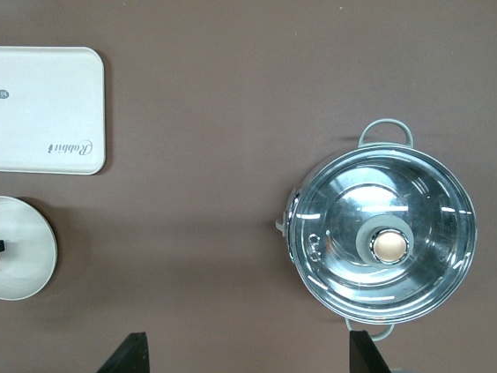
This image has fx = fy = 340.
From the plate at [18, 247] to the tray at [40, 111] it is 262 mm.
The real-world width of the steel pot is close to 240 mm.
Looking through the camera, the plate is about 649 mm away.
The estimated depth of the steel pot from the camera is 403 mm.
